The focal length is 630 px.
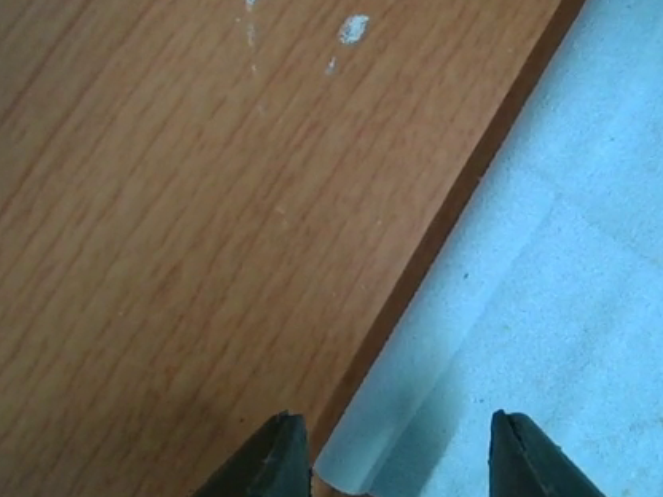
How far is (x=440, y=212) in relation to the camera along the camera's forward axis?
11.0 cm

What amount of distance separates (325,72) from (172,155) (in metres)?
0.029

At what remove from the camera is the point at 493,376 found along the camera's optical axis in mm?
110

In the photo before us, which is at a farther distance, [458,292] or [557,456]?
[458,292]

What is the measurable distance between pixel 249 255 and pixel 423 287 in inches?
1.20

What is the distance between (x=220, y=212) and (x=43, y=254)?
29 millimetres

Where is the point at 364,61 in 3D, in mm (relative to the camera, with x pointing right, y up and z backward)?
(6, 33, -108)

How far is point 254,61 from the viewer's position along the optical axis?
0.107 meters

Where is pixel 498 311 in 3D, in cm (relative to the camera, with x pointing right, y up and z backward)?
(3.0, -1.1, -11.0)

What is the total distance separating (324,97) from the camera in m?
0.108

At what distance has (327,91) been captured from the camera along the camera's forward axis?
10.8 centimetres

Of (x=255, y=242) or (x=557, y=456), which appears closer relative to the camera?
(x=557, y=456)

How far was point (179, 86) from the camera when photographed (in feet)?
0.348

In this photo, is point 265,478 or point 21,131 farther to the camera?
point 21,131

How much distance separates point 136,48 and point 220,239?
0.114 ft

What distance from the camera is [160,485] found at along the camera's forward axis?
10.7 cm

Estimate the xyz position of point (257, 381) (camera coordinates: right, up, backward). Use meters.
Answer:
(-0.012, -0.022, -0.108)

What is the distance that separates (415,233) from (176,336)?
4.4 cm

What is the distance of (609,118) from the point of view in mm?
110

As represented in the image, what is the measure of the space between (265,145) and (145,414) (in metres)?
0.049

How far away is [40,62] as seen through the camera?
105 millimetres
